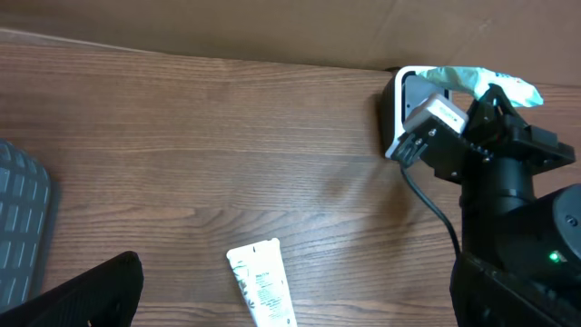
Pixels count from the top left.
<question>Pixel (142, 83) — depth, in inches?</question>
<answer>18 in</answer>
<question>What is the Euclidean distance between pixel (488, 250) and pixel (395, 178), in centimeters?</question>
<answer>23 cm</answer>
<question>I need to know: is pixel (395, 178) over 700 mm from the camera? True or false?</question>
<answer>false</answer>
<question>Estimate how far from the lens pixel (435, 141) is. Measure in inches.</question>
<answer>11 in</answer>
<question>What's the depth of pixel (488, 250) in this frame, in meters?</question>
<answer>0.24 m</answer>
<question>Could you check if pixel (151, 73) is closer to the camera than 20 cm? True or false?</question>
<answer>false</answer>
